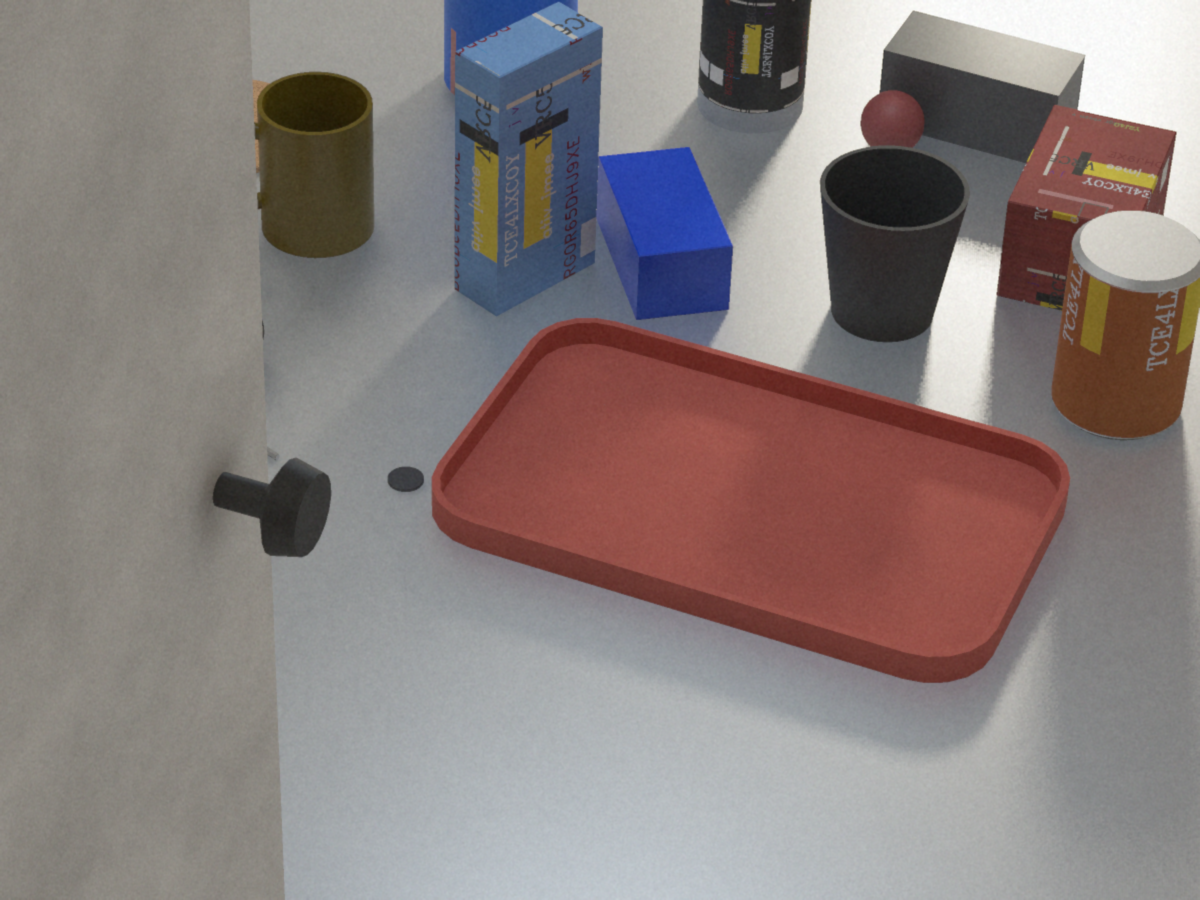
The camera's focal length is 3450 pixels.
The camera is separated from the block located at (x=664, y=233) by 6.5 ft.
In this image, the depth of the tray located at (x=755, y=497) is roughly 6.1 ft.
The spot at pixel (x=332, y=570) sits 6.0 ft from the camera.
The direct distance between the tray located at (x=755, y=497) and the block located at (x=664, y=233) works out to 0.6 ft.
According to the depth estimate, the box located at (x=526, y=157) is 6.4 ft from the camera.
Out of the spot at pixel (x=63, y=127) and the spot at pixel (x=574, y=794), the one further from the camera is the spot at pixel (x=574, y=794).
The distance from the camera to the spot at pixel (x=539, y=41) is 6.3 ft.
